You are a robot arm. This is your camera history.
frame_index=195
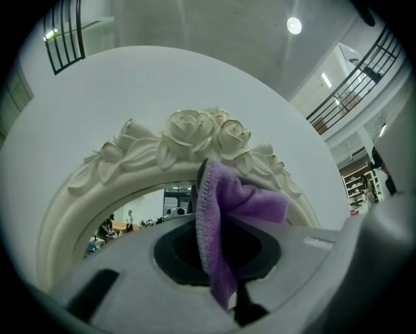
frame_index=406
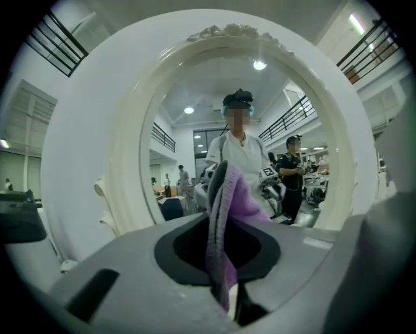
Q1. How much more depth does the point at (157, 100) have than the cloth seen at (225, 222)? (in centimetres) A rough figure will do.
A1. about 8 centimetres

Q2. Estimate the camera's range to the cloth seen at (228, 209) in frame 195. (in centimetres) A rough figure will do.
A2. about 10 centimetres

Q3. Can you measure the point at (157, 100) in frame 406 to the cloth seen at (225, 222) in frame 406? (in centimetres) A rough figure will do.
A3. about 24 centimetres

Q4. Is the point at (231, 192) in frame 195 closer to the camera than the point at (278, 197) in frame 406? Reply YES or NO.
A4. YES

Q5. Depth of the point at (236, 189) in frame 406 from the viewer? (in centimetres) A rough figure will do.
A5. about 10 centimetres

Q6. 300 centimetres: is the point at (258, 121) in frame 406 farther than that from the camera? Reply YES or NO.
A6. YES

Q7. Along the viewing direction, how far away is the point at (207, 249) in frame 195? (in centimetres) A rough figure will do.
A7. about 7 centimetres

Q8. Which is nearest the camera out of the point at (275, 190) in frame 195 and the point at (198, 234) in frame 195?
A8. the point at (198, 234) in frame 195

